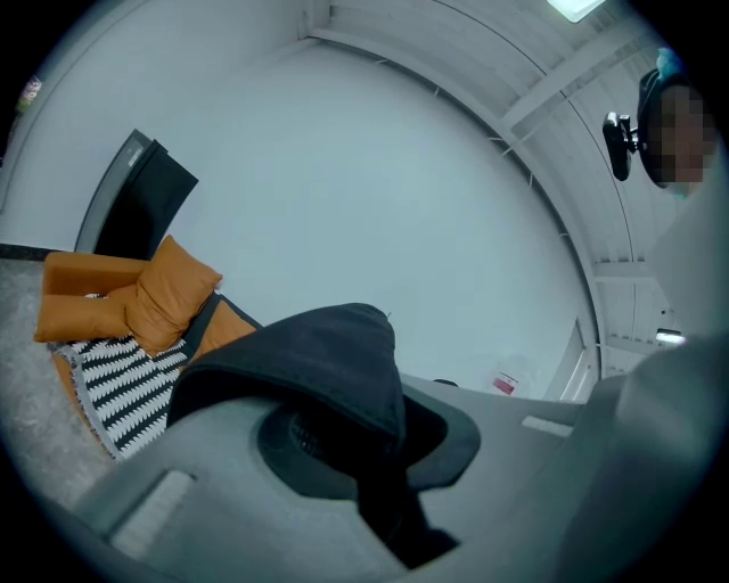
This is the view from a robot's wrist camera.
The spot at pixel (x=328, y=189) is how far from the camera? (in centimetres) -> The depth is 80.2 centimetres.
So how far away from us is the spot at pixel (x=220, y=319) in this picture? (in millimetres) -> I'd say 567 millimetres.
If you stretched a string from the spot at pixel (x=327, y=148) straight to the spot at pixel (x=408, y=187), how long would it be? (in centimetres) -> approx 50.8 centimetres
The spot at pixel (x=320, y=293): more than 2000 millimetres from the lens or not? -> No.
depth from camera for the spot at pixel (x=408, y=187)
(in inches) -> 34.3 inches, roughly.
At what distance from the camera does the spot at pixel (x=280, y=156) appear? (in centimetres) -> Depth: 75.1 centimetres.
